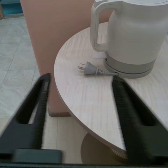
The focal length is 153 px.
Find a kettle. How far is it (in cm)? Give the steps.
Position in the image: (133, 39)
Opposite edges: (90, 27), (162, 44)
Span in the image = √((162 − 90)² + (44 − 27)²) = 74 px
True span ≈ 17.7 cm
Distance = focal length × true span / span in the image = 153 × 17.7 / 74 = 36.6 cm
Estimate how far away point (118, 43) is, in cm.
37.0
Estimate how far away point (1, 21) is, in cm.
252.4
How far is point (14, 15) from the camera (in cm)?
264.7
